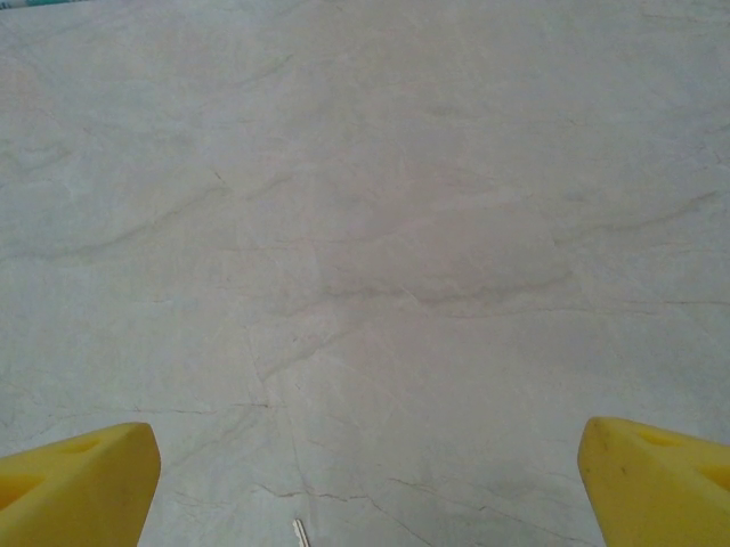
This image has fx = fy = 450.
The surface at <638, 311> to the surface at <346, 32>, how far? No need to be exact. 34cm
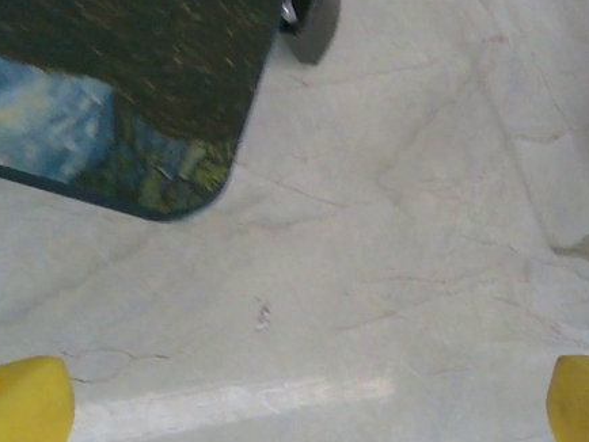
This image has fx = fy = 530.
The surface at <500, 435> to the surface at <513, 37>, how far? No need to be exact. 18cm
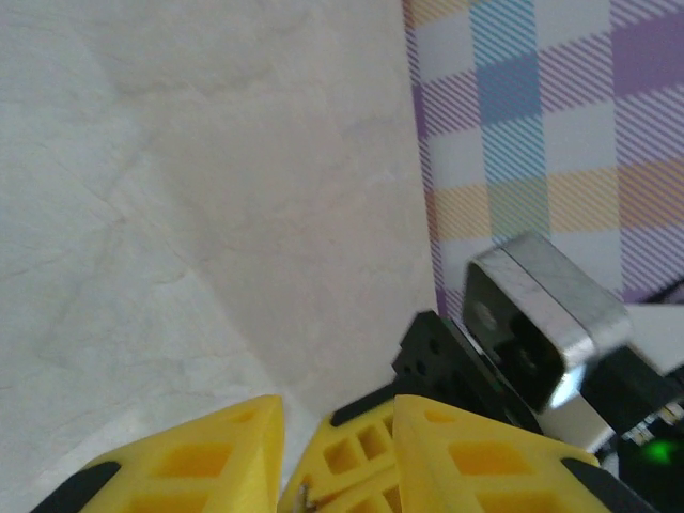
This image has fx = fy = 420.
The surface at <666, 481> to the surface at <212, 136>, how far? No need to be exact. 34cm
